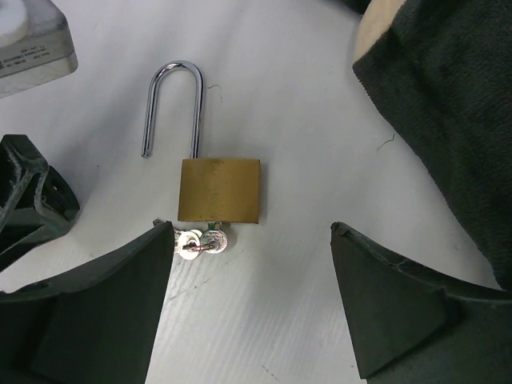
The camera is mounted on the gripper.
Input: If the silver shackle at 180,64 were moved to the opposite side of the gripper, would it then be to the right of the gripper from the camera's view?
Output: Yes
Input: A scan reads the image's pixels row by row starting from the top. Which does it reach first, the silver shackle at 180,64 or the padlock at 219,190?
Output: The silver shackle
